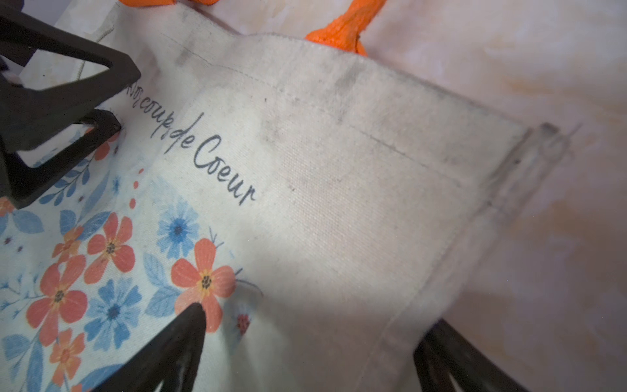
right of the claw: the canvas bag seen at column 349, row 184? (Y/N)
Y

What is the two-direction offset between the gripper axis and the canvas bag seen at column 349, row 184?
1.7 cm to the right, 4.9 cm up

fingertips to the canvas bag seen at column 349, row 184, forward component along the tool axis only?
approx. 1.9 cm

